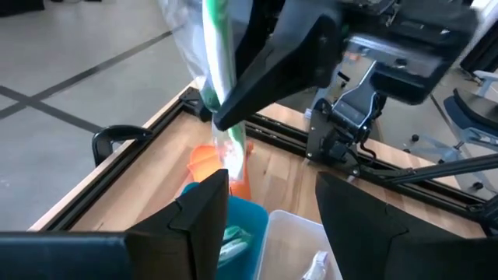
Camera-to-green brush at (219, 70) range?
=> It's roughly 12.5 cm from the lens.
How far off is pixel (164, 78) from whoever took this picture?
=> It's about 226.4 cm away.
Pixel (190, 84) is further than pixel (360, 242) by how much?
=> 59.6 cm behind.
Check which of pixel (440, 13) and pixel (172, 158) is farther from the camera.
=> That would be pixel (172, 158).
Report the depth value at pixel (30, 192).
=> 120.2 cm from the camera.
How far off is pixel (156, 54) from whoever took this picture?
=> Somewhere near 256.8 cm.
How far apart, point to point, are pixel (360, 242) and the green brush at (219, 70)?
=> Around 9.6 cm, point to point.
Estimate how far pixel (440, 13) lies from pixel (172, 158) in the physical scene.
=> That's roughly 44.3 cm.
